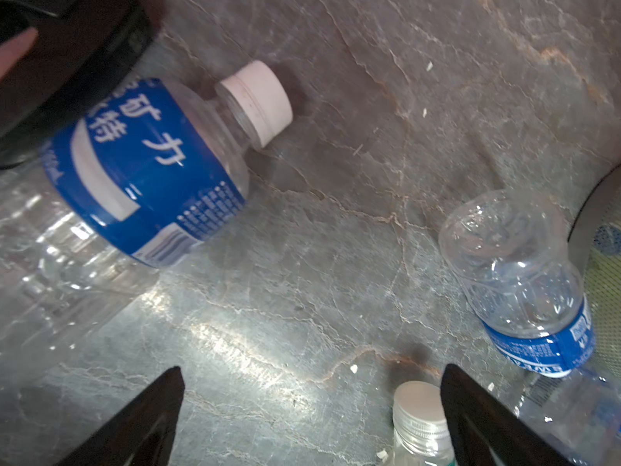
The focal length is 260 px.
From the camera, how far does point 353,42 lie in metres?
0.165

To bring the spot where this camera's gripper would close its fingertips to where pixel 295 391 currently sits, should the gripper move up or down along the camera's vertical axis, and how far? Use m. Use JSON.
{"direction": "down", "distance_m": 0.055}

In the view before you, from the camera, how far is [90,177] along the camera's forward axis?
84mm

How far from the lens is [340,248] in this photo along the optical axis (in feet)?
0.592

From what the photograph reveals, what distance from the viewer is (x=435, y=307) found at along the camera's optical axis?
209mm

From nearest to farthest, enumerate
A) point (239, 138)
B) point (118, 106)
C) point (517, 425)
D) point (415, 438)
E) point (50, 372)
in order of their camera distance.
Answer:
point (517, 425), point (118, 106), point (239, 138), point (50, 372), point (415, 438)

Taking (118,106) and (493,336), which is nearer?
(118,106)

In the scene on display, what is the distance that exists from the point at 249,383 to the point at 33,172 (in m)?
0.152

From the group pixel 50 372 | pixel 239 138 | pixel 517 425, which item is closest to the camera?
pixel 517 425

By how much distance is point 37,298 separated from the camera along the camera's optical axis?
8.8cm

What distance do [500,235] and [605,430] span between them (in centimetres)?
20.1

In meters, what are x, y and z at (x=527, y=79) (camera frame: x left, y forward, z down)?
(-0.172, 0.205, -0.114)

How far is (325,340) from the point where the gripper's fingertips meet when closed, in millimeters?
94

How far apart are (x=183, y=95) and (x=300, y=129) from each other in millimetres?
78

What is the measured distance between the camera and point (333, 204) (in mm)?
175

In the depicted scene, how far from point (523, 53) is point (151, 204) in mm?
275

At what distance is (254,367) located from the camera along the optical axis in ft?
0.573

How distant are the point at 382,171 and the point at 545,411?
0.244m

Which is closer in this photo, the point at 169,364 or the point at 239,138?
the point at 239,138

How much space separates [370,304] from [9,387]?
213 mm

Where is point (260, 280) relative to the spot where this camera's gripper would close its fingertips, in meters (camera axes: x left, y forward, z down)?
(0.033, 0.073, -0.021)

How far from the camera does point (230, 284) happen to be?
164 millimetres

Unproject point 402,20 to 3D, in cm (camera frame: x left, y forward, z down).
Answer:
(-6.1, 17.2, -13.2)

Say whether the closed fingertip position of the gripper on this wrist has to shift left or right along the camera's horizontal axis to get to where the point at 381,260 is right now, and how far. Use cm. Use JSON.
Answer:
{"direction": "right", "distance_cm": 5.1}

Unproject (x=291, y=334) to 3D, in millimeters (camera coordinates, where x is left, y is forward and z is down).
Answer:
(13, 179, 64)

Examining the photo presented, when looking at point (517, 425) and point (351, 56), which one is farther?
point (351, 56)

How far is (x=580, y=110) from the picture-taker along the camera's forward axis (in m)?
0.224
